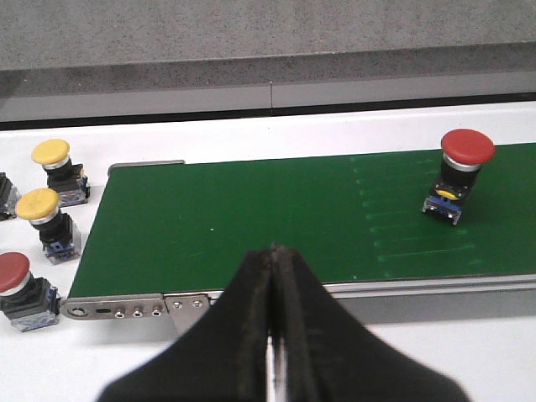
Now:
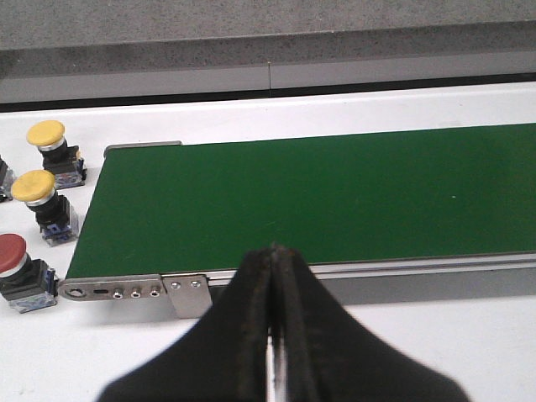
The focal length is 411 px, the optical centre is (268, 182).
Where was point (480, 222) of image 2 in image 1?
[482, 242]
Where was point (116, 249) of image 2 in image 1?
[118, 268]
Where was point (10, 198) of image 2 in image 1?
[14, 215]
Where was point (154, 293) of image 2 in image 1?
[155, 312]
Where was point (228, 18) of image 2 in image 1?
[232, 40]
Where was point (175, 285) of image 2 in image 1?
[177, 305]
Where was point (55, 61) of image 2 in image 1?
[61, 81]
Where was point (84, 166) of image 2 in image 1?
[87, 184]
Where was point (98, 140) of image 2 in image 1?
[102, 159]
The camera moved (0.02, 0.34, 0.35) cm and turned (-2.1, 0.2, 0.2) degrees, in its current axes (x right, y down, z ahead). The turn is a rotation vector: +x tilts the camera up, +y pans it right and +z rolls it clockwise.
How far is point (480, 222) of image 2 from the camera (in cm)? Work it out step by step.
Same point in image 1: (482, 242)
Lens distortion: small
With the camera's turn undone = (482, 242) rotated by (2.1, -0.2, -0.2) degrees = (479, 226)
Shift in y = 226 − 222 = 4 px, too small to triangulate
Depth ≈ 34.1 cm
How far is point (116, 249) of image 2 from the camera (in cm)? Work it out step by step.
Same point in image 1: (118, 268)
Lens distortion: small
With the camera's turn undone = (118, 268) rotated by (2.1, -0.2, -0.2) degrees = (118, 253)
Shift in y = 253 − 249 = 4 px, too small to triangulate
Depth ≈ 33.8 cm
